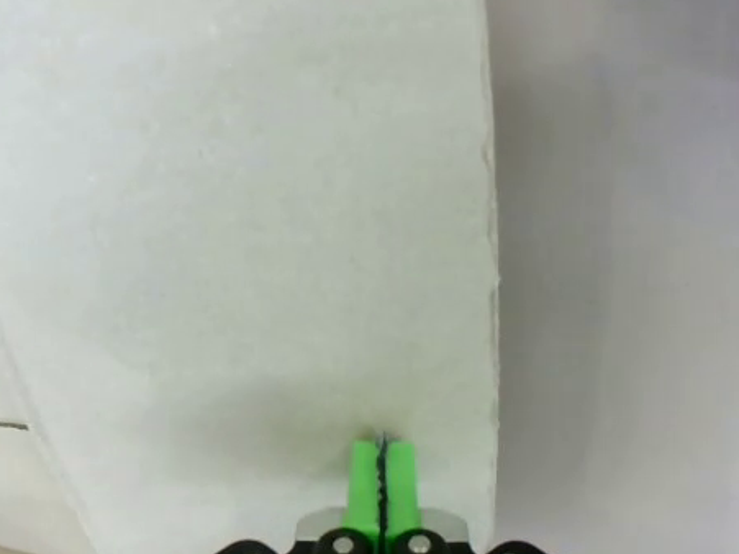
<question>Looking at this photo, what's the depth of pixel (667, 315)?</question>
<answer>Approximately 20.7 cm</answer>
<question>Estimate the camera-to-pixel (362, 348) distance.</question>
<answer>Approximately 13.1 cm</answer>
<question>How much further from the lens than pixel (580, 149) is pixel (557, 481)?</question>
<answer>Approximately 5.9 cm</answer>
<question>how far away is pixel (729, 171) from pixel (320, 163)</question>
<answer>Approximately 15.1 cm</answer>
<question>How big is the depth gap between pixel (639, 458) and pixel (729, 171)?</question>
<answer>Approximately 5.5 cm</answer>
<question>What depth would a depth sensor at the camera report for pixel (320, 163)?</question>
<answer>Approximately 11.5 cm</answer>
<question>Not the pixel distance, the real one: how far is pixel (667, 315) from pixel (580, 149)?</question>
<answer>Approximately 7.3 cm</answer>
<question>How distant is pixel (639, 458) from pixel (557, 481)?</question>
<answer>Approximately 3.8 cm</answer>
